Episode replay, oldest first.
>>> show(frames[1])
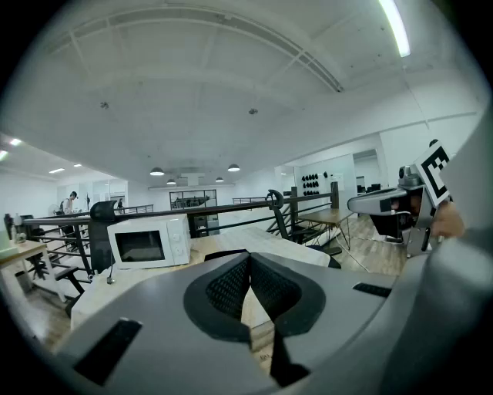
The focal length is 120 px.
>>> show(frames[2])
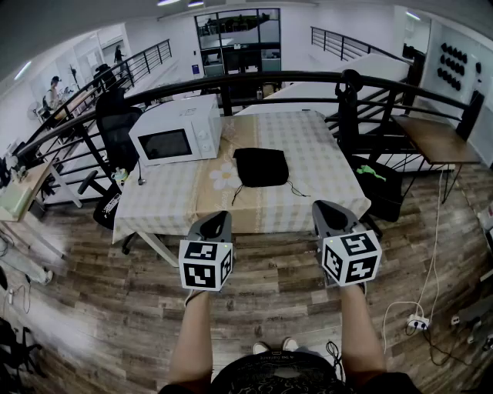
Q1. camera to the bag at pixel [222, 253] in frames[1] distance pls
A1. 0.67 metres.

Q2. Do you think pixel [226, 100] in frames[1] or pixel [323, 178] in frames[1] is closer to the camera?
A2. Pixel [226, 100] in frames[1].

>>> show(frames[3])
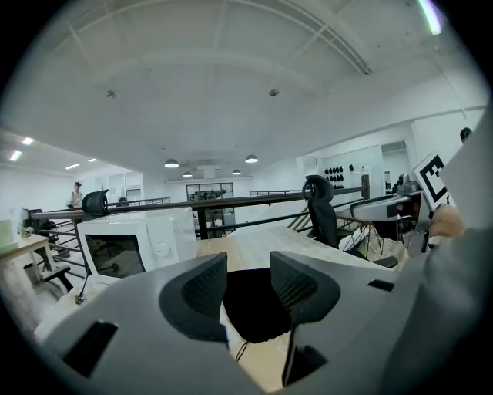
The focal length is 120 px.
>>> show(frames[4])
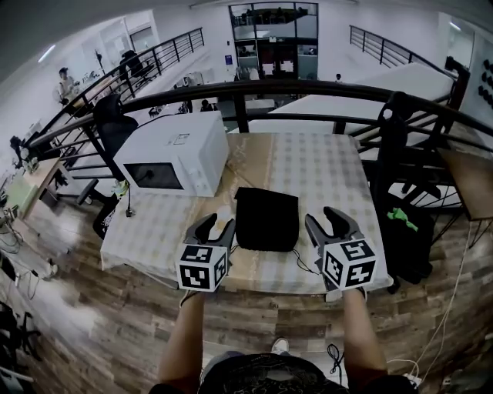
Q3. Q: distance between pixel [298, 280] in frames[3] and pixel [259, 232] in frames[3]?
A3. 0.84 metres.

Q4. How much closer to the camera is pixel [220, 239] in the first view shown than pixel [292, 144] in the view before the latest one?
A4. 2.84 metres.

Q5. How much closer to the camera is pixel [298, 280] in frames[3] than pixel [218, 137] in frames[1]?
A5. 3.81 metres.

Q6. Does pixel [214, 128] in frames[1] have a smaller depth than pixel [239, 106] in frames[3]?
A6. No.

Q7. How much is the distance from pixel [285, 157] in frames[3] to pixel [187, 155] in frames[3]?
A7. 4.43 metres.

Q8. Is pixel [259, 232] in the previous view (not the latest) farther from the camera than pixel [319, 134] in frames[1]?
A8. No.

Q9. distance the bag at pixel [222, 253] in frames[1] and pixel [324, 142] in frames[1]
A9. 3.40 metres.

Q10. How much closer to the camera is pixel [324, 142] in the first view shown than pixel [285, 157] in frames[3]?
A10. 1.75 metres.

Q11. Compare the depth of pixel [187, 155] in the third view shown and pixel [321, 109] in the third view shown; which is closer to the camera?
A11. Pixel [321, 109] in the third view shown.

